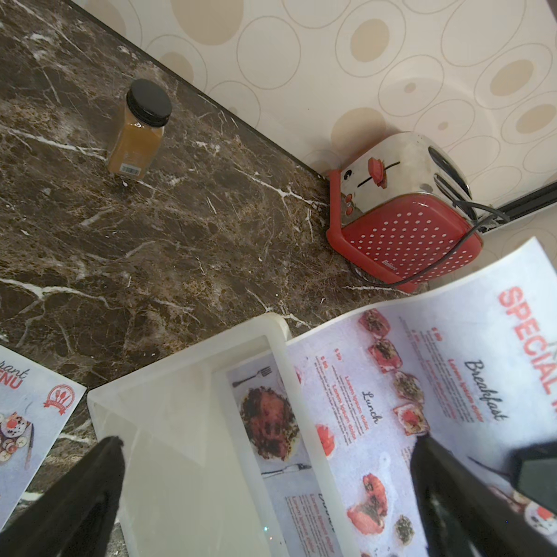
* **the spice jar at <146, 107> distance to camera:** 30.5 cm.
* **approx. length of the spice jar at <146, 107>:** 10.2 cm.
